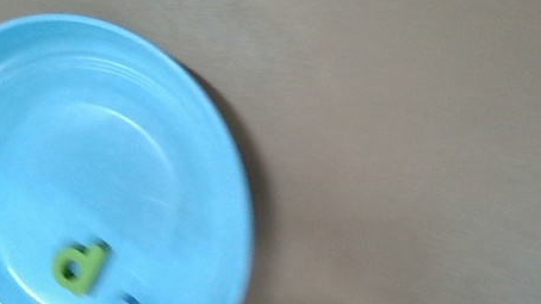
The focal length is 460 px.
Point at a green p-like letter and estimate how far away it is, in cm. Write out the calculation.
Position in the image: (79, 262)
Edge pixels: (58, 252), (98, 273)
Apparent size = sqrt((98 - 58)^2 + (273 - 252)^2) = 45 px
Actual size ≈ 2.5 cm
Depth = focal length * actual size / apparent size = 460 * 2.5 / 45 = 25.6 cm
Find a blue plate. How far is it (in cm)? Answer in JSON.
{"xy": [57, 135], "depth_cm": 24.1}
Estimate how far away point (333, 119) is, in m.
0.213
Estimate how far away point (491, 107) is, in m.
0.197
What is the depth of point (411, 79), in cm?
20.3
